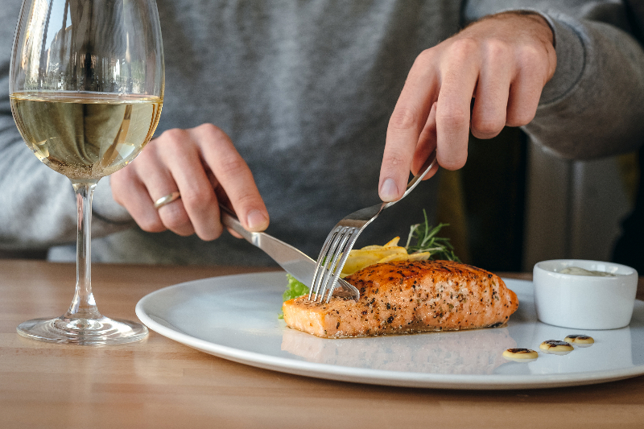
Q: In the actual world, the knife @ (285, 256) is how far from the grilled salmon fillet @ (407, 301) in metres?
A: ~0.074 m
Q: In the actual world, the fork @ (348, 239) is how far from the rosemary sprig @ (430, 241) in metres?
A: ~0.157 m
Q: In the actual world, pixel (321, 126) is how far from pixel (124, 71) in metres?
A: ~0.440 m
Q: In the actual world, pixel (238, 43) is how far from pixel (583, 47) in metres?
A: ~0.312 m
